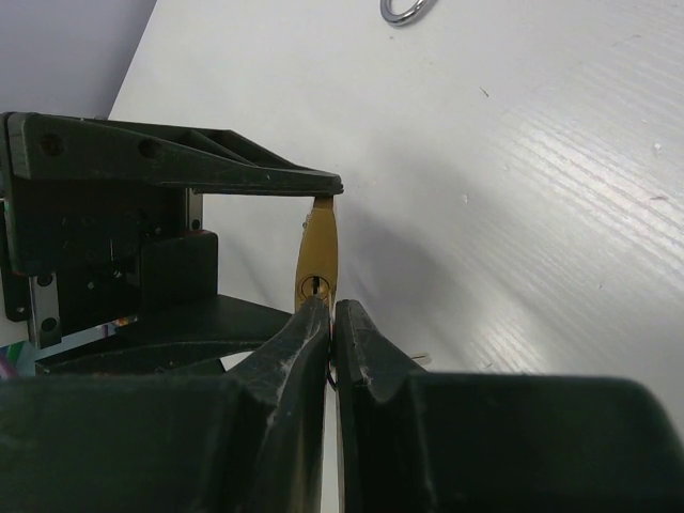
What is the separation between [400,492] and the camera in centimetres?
4.0

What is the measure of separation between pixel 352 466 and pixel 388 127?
10.13 inches

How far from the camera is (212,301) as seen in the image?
231 millimetres

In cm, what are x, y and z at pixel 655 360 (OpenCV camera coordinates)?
(13.8, 4.7, 18.1)

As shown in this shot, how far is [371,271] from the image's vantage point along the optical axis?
28.4 centimetres

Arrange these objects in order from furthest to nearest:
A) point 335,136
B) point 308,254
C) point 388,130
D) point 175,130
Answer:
point 335,136, point 388,130, point 175,130, point 308,254

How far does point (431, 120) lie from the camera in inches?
10.51

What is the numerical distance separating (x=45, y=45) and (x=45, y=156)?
552mm

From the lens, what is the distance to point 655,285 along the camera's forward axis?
0.603ft

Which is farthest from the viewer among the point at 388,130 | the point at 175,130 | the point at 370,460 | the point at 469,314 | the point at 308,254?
the point at 388,130

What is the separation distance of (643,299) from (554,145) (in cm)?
8.7

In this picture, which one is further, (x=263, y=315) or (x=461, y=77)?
(x=461, y=77)

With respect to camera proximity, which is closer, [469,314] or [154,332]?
[154,332]

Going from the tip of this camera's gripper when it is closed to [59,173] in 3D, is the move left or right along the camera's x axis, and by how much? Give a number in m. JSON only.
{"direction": "left", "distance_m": 0.098}

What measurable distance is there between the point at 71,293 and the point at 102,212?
39 mm

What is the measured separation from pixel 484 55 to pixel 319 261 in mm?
172

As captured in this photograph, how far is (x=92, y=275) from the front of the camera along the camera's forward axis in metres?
0.191

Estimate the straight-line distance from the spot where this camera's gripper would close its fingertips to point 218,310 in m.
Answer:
0.096

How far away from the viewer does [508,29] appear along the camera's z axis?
9.48 inches

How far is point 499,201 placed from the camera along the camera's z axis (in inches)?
9.17

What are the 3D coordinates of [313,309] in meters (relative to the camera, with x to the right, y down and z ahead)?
(-0.008, 0.017, 0.125)

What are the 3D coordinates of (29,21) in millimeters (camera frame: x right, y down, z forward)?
(-393, -294, 527)

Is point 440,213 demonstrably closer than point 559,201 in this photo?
No

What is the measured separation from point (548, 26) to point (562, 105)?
0.047 m

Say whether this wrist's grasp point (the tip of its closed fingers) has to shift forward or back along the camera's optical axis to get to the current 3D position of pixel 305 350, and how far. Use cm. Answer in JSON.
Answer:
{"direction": "back", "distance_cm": 5.8}

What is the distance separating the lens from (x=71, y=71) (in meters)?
0.585

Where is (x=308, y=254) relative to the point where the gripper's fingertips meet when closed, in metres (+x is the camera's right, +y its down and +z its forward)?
(-0.010, -0.018, 0.025)
